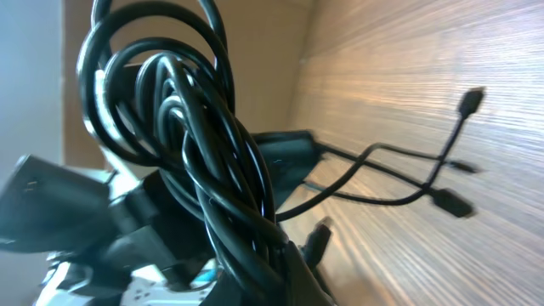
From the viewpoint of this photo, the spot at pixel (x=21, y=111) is 87.8 centimeters away.
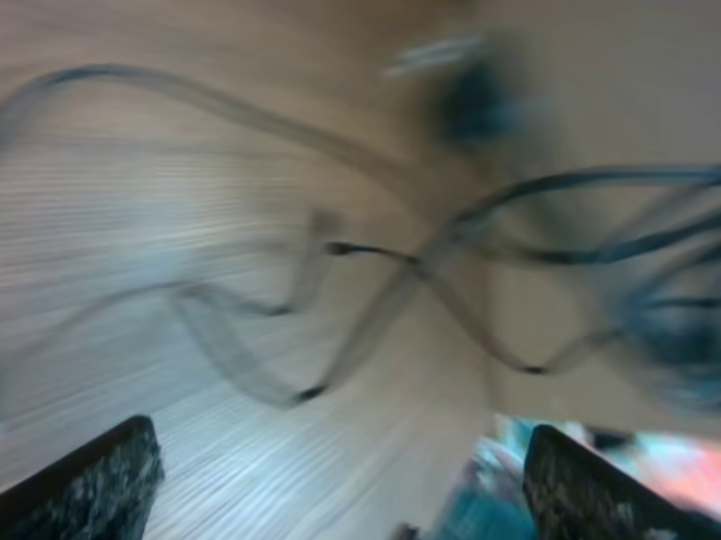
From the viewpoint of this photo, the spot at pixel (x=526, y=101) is 74.9 centimeters away.
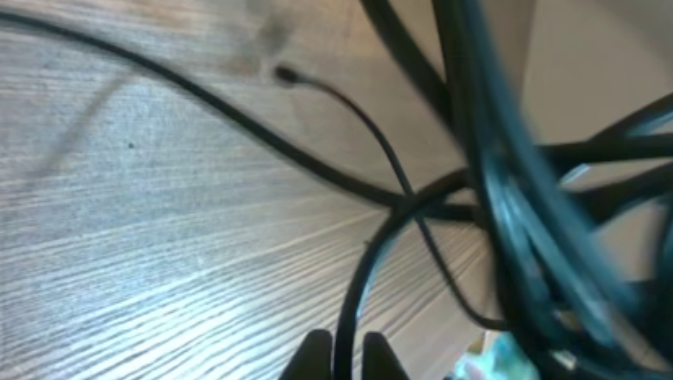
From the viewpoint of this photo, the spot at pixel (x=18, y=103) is 18.2 centimeters away.
